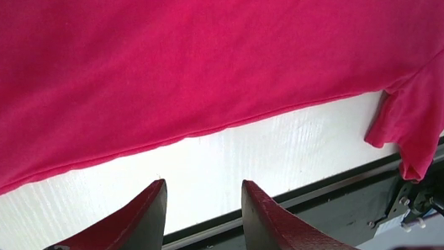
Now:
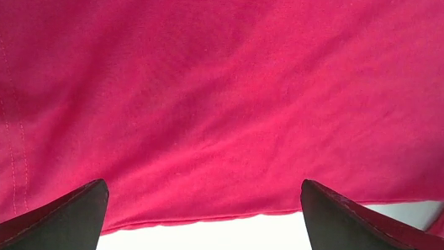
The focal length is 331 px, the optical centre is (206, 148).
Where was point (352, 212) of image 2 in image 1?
on the gripper
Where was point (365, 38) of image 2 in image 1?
out of view
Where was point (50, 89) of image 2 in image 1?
out of view
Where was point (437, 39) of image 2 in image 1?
out of view
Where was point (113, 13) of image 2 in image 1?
out of view
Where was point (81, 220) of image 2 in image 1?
on the gripper
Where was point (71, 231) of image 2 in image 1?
on the gripper
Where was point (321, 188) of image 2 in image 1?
on the gripper
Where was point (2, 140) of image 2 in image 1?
out of view
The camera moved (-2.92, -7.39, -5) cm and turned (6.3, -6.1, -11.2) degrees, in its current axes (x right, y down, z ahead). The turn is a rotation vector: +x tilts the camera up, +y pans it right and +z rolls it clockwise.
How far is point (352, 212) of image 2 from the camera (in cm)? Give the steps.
Same point in image 1: it moves with the camera, so can't triangulate
Depth by eye ≈ 10.1 cm
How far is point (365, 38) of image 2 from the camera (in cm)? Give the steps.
Same point in image 1: out of view, so can't triangulate
Depth by eye ≈ 20.2 cm
